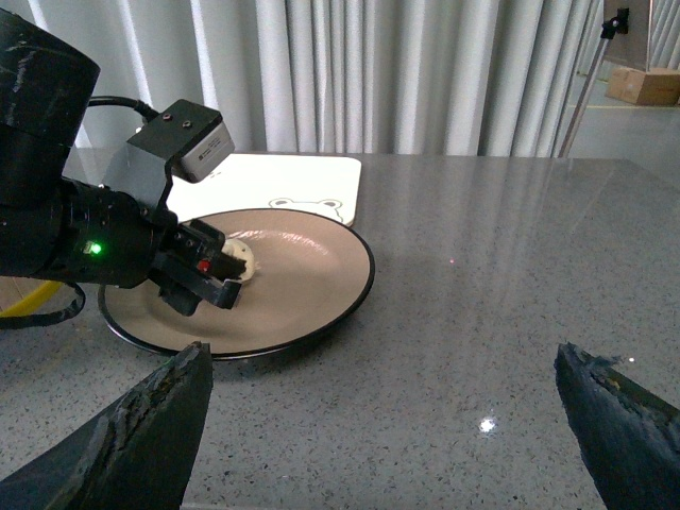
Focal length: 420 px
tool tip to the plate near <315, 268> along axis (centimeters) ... 26.4
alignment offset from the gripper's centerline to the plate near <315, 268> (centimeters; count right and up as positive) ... (-3.3, -13.5)
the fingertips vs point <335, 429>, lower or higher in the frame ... higher
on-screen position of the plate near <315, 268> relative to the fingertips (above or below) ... above
